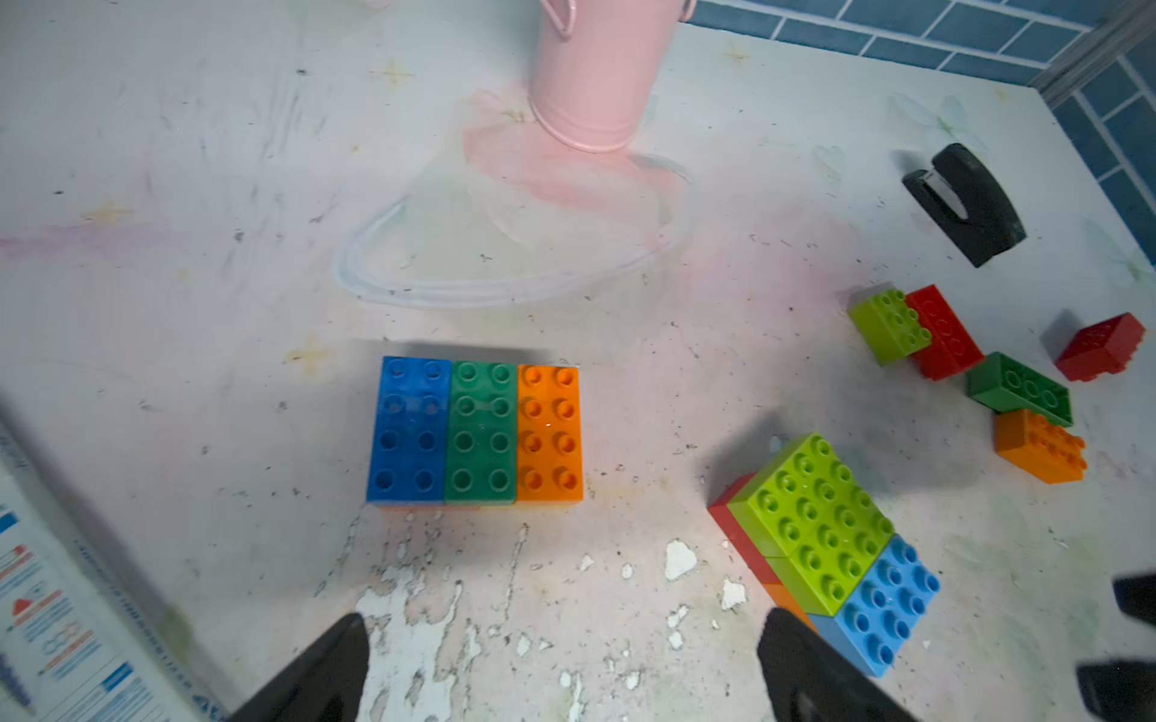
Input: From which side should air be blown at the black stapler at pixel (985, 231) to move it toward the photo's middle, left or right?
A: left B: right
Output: B
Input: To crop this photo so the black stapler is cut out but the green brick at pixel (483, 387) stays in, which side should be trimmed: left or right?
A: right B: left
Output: A
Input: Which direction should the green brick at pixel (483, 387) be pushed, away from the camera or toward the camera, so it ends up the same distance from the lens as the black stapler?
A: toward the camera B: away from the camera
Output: B
